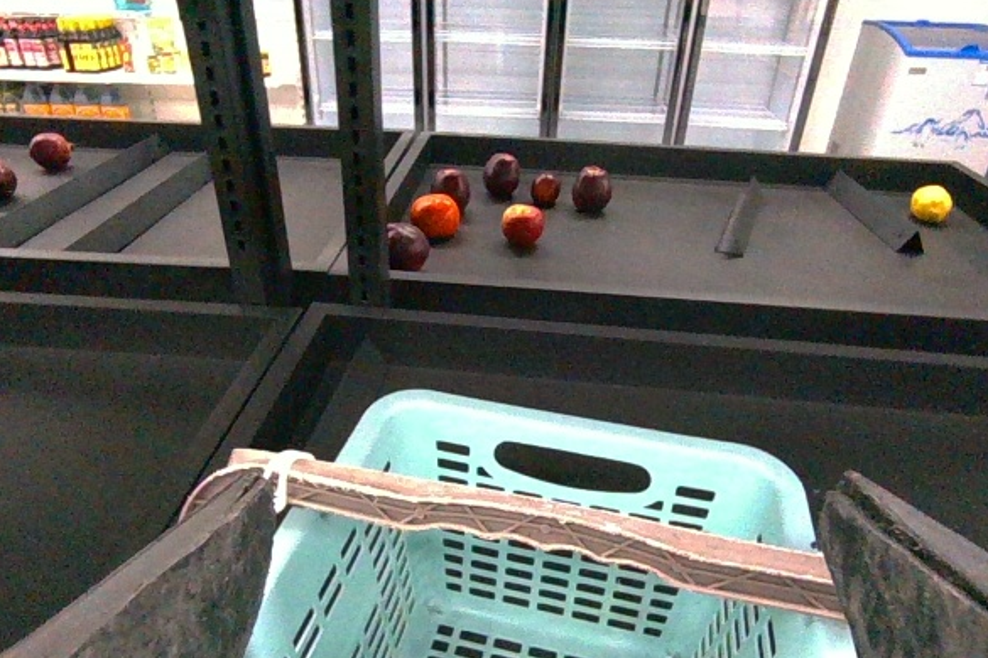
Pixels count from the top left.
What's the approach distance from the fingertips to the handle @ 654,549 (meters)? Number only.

0.112

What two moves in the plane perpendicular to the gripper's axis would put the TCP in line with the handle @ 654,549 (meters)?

right by 0.058, then down by 0.131

